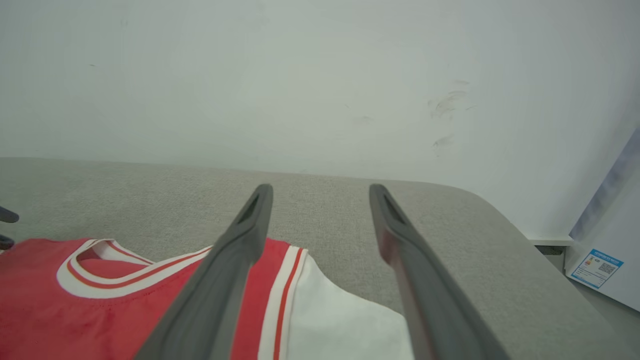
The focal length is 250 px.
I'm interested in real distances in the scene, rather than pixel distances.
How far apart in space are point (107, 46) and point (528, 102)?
0.994m

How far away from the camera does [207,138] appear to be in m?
0.623

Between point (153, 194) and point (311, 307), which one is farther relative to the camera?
point (153, 194)

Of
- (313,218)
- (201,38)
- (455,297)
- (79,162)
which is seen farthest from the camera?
(201,38)

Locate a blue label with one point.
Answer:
[597, 267]

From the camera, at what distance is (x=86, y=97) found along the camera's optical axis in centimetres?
57.8

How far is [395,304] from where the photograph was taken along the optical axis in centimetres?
22.6

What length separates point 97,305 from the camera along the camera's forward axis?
6.61 inches

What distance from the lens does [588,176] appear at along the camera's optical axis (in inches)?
26.45

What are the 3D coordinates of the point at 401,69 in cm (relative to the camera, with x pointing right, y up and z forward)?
(18.6, 24.2, 54.1)

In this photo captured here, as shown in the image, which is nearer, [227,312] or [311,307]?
[227,312]

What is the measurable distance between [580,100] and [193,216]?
34.86 inches

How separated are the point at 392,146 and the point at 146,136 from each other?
63.9 cm

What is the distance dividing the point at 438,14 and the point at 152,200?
0.624m

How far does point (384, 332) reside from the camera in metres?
0.200

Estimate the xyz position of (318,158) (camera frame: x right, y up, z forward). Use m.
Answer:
(-0.001, 0.051, 0.645)

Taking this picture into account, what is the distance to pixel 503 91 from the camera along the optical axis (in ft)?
1.843

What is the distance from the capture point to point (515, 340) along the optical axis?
0.202 metres

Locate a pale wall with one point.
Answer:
[300,75]
